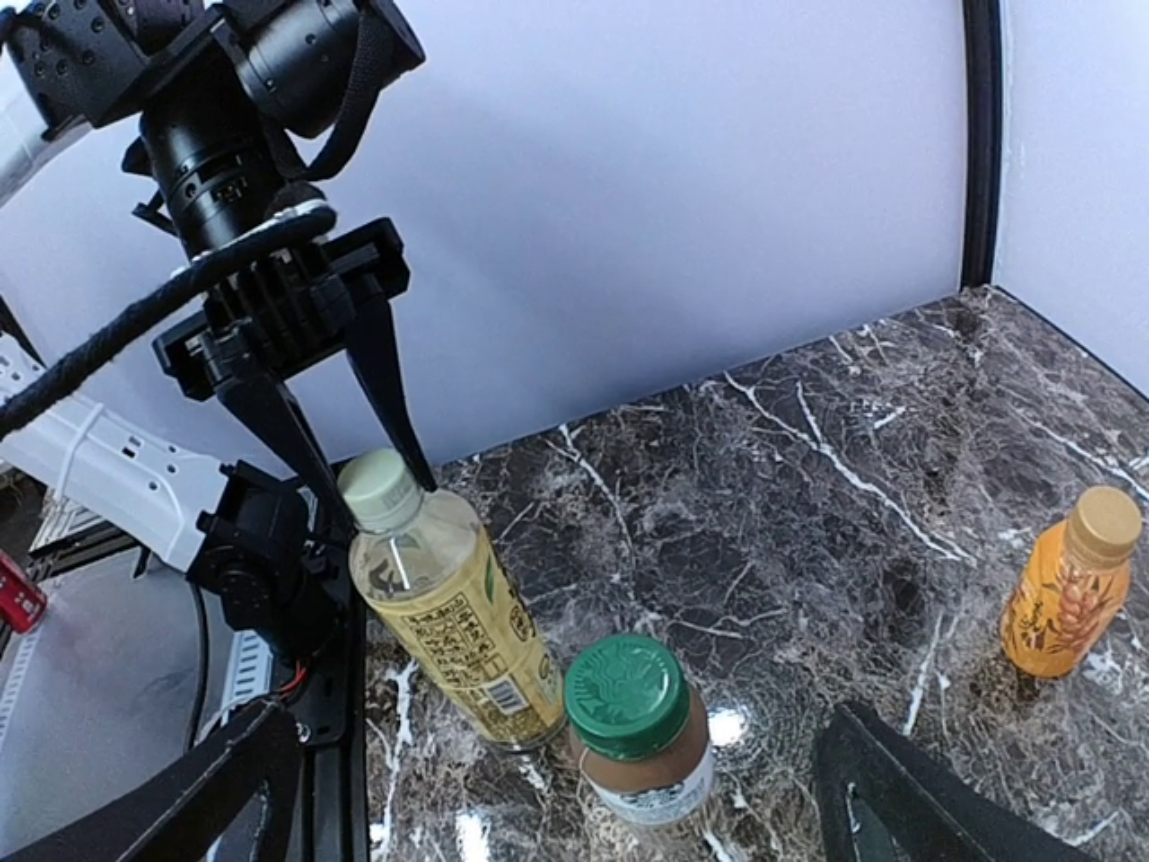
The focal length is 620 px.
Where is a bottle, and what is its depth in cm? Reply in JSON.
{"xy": [428, 573], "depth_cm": 23.5}
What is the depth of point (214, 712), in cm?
40.0
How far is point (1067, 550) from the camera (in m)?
0.23
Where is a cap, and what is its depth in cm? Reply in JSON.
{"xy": [629, 692], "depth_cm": 18.0}
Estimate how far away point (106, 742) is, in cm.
38.8
